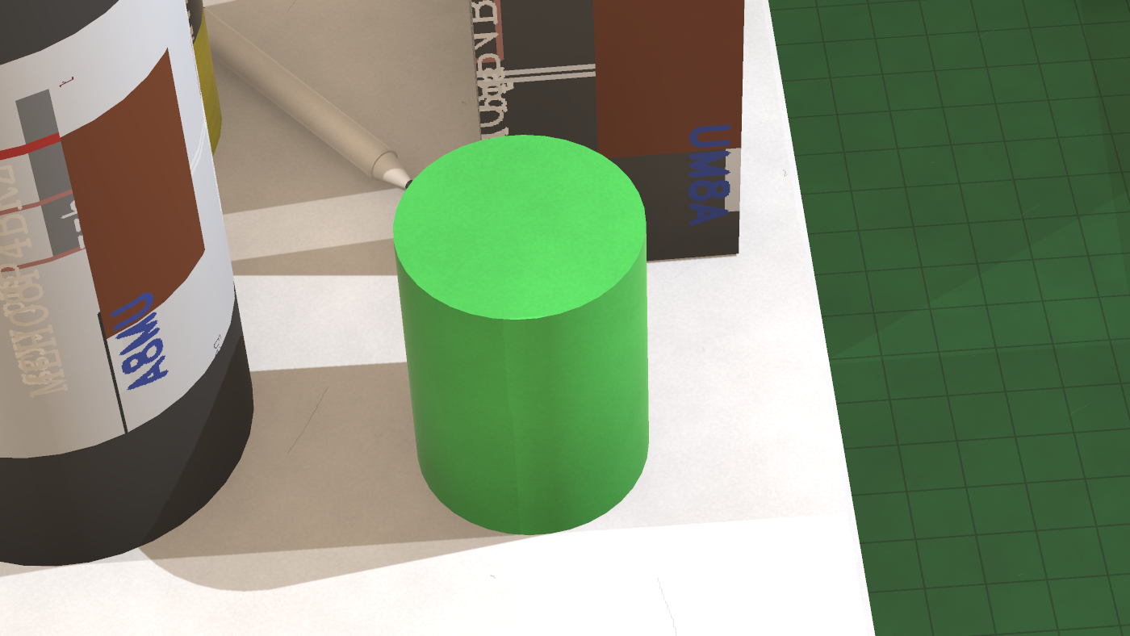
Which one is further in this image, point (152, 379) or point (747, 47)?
point (747, 47)

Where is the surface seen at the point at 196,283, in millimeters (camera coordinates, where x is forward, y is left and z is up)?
(619, 80, 7)

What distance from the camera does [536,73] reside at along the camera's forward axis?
2.158ft

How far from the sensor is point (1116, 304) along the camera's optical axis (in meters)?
1.716

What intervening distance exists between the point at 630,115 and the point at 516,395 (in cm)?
8.8

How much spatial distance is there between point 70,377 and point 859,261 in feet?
3.859

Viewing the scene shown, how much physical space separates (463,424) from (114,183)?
4.00 inches

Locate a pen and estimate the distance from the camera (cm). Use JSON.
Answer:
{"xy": [304, 104], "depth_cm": 73.9}

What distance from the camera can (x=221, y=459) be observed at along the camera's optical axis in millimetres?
661

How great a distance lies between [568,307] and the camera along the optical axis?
0.600m

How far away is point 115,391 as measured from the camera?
61.5 centimetres

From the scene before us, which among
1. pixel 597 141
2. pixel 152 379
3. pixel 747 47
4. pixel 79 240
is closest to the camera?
pixel 79 240

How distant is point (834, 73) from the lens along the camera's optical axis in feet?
6.089

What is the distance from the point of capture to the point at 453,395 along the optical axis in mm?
625

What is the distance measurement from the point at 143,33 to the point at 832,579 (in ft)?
0.663

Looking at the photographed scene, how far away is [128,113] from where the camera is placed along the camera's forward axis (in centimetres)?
56.8

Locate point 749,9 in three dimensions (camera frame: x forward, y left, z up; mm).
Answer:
(770, -50, 84)
